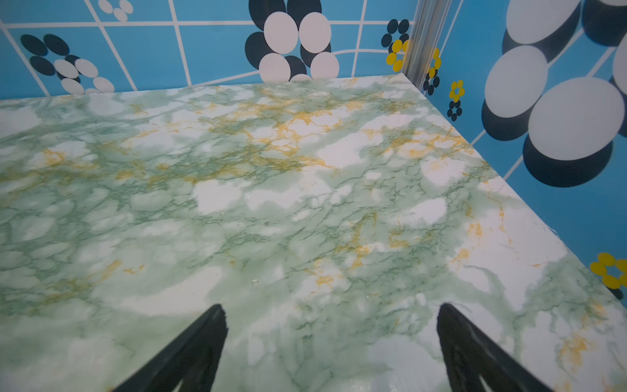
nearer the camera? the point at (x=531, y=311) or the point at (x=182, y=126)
the point at (x=531, y=311)
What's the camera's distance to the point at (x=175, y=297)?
6.1 inches
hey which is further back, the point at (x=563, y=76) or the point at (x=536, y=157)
the point at (x=536, y=157)
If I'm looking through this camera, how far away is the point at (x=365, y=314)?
6.0 inches
